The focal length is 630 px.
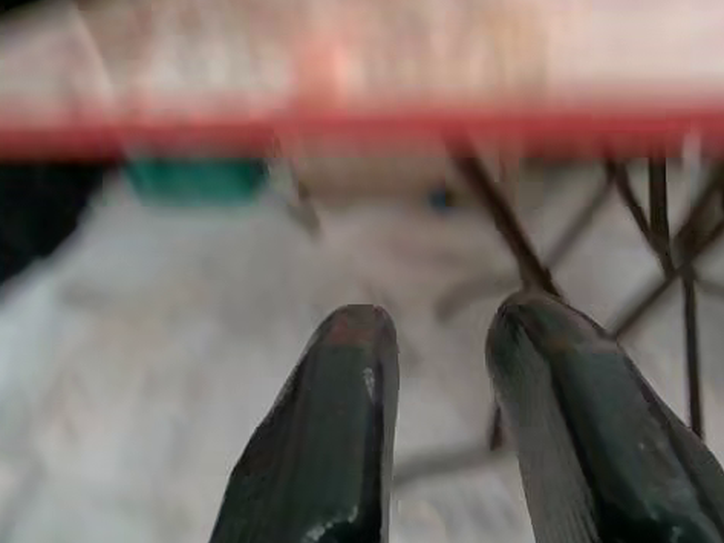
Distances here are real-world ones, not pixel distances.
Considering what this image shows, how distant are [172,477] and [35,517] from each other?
0.21 metres

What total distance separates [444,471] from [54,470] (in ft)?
2.13

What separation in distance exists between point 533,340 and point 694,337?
0.99 metres

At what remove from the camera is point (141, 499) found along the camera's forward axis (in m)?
0.99

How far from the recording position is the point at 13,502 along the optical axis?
40.55 inches

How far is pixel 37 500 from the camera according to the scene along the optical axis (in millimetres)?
1023

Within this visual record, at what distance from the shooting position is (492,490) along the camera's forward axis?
0.89 m

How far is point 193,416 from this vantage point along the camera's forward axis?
1.10 m

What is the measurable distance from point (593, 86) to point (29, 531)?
1.07m

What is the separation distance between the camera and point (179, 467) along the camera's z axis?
1018 millimetres

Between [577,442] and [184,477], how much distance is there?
1033mm

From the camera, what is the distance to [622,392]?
0.216ft

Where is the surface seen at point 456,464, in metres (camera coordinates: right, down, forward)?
(0.144, 0.292, 0.931)

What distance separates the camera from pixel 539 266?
61.4cm

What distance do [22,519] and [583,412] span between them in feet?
3.78

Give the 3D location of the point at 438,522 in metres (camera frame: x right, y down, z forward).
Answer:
(0.109, 0.358, 0.876)

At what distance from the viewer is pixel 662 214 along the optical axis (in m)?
0.84

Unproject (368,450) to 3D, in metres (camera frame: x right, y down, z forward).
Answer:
(0.001, 0.018, 0.062)
